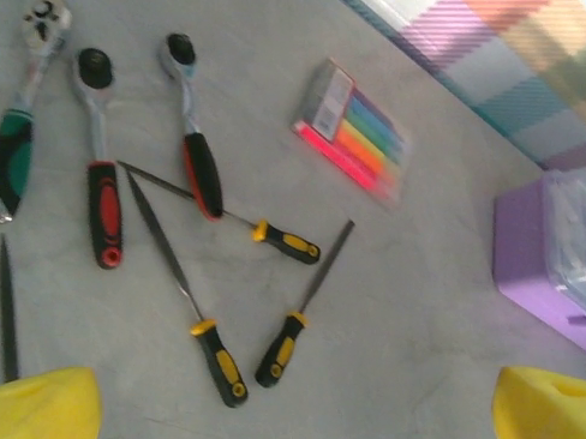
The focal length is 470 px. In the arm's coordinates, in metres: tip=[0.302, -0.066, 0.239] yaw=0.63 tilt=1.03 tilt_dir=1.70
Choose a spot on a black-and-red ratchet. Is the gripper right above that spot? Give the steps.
Black-and-red ratchet: at (91, 70)
Spot straight below the gripper: (40, 408)
Offset right in the picture ≈ -0.012 m (measured parallel to the ground, though from here the point appears right of the landing spot)
Offset up in the picture ≈ 0.206 m
Picture right, in the arm's axes = (cos(yaw), sin(yaw)) = (cos(0.63), sin(0.63)) = (0.808, 0.589)
Picture up, in the arm's axes = (-sin(yaw), cos(yaw)) = (-0.589, 0.808)
Move = offset right * picture right + offset up * picture up = -0.012 * (0.808, 0.589) + 0.206 * (-0.589, 0.808) = (-0.131, 0.159) m
Goal = tip + move = (0.302, -0.066) + (-0.131, 0.159) = (0.171, 0.093) m
Distance to move = sqrt((-0.131)^2 + 0.159^2) = 0.206 m
Lined up (within 0.02 m)? 0.206 >= 0.02, so no
